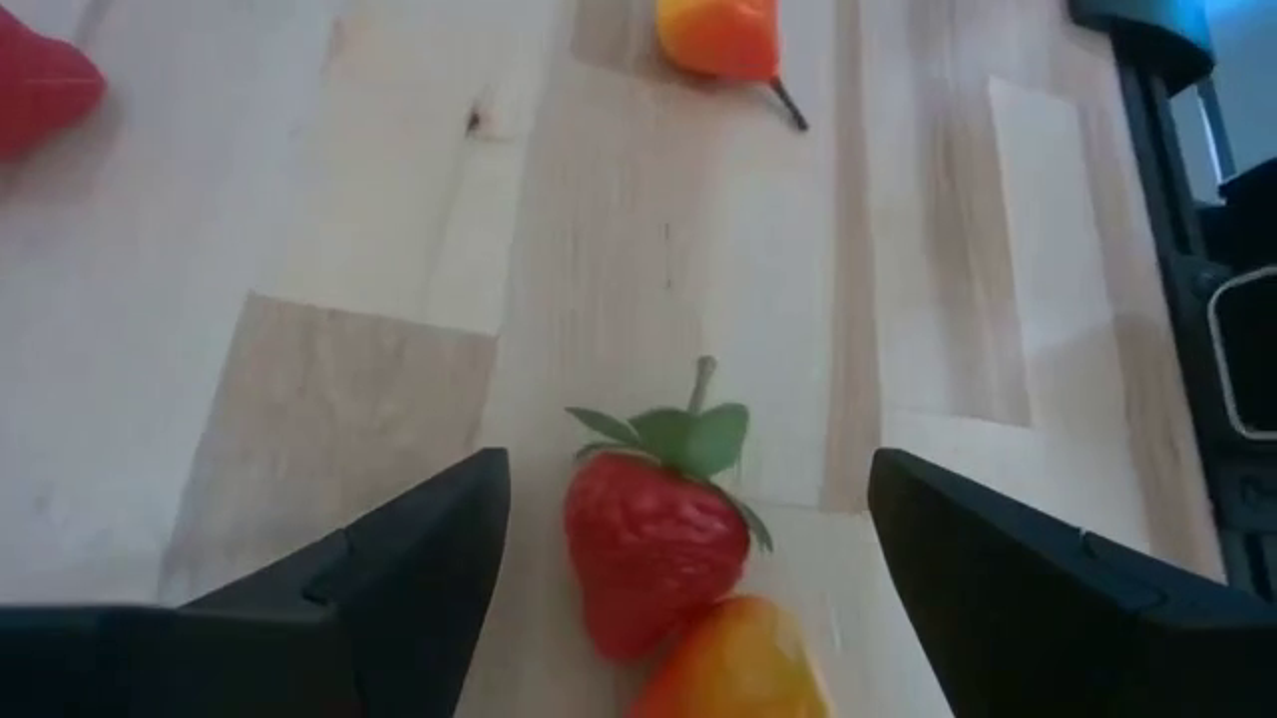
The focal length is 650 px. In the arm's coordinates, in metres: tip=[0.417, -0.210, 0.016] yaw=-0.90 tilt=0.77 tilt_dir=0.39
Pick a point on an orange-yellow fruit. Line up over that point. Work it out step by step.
Orange-yellow fruit: at (737, 661)
Going straight down, the gripper lands at: (702, 477)
Gap right in the picture ~ 0.003 m
Gap up in the picture ~ -0.029 m
Picture right, in the arm's axes = (cos(yaw), sin(yaw)) = (cos(-0.90), sin(-0.90)) = (0.622, -0.783)
Picture up, in the arm's axes = (-sin(yaw), cos(yaw)) = (0.783, 0.622)
Move = gap right * picture right + gap up * picture up = 0.003 * (0.622, -0.783) + (-0.029) * (0.783, 0.622) = (-0.021, -0.020) m
Target = tip + move = (0.417, -0.210) + (-0.021, -0.020) = (0.396, -0.230) m
Length of the move = sqrt((-0.021)**2 + (-0.020)**2) = 0.029 m
Lined up before moving (within 0.02 m)? 0.029 >= 0.02, so no
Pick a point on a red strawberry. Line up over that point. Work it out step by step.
Red strawberry: at (649, 537)
Going straight down, the gripper lands at: (702, 477)
Gap right in the picture ~ -0.011 m
Gap up in the picture ~ -0.011 m
Picture right, in the arm's axes = (cos(yaw), sin(yaw)) = (cos(-0.90), sin(-0.90)) = (0.622, -0.783)
Picture up, in the arm's axes = (-sin(yaw), cos(yaw)) = (0.783, 0.622)
Move = gap right * picture right + gap up * picture up = -0.011 * (0.622, -0.783) + (-0.011) * (0.783, 0.622) = (-0.015, 0.002) m
Target = tip + move = (0.417, -0.210) + (-0.015, 0.002) = (0.402, -0.208) m
Length of the move = sqrt((-0.015)**2 + 0.002**2) = 0.015 m
Lined up before moving (within 0.02 m)? 0.015 < 0.02, so yes
